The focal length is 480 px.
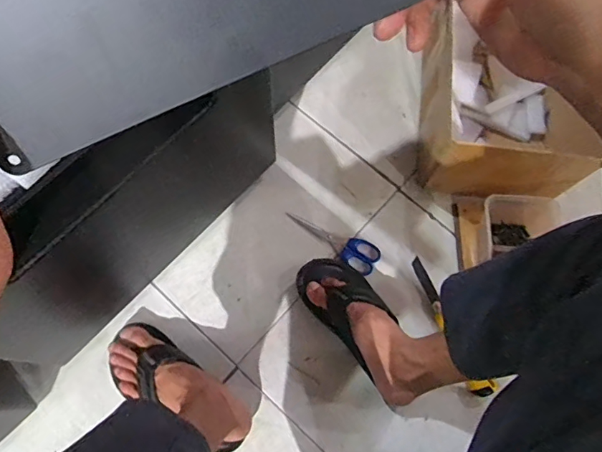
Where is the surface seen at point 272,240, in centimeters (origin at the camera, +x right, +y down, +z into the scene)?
(-4.7, 2.4, 78.9)

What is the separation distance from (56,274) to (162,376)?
234mm

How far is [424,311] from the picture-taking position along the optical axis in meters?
0.753

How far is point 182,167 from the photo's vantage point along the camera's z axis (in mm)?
773

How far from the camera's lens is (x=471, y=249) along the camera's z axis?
77.8cm

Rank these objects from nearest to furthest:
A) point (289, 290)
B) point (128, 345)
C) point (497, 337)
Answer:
point (497, 337) < point (128, 345) < point (289, 290)

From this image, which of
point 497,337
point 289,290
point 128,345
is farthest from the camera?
point 289,290

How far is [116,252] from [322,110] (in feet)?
1.421

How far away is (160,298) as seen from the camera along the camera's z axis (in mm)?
754

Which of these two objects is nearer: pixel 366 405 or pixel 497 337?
pixel 497 337

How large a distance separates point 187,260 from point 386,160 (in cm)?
38.2

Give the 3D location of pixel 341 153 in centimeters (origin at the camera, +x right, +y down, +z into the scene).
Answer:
(7.2, -12.8, 84.8)

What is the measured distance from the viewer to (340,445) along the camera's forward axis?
694 millimetres

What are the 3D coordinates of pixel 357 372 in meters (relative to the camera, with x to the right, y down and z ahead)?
(0.087, 0.222, 0.728)

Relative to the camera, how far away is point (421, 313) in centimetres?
75.2

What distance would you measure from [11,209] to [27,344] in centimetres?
41.7

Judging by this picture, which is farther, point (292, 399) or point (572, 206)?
point (572, 206)

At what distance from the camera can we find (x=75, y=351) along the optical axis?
0.732 m

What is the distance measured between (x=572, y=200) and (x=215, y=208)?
0.609 metres

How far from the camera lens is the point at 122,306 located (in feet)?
2.467

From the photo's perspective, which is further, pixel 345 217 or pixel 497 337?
pixel 345 217

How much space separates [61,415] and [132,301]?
0.185 m

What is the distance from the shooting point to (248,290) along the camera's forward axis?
30.18 inches
